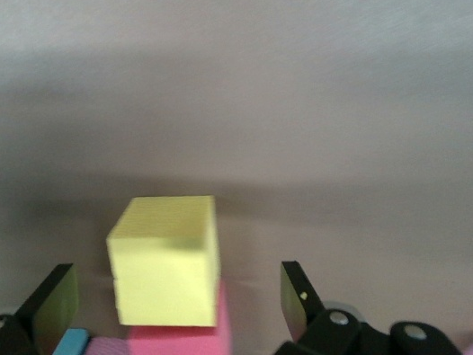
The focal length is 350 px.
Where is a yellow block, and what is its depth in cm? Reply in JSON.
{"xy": [166, 259], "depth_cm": 20.5}
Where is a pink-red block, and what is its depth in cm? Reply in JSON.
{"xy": [183, 339], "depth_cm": 22.3}
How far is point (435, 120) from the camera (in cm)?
22.7
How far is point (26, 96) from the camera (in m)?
0.25
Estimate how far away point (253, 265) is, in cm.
27.0
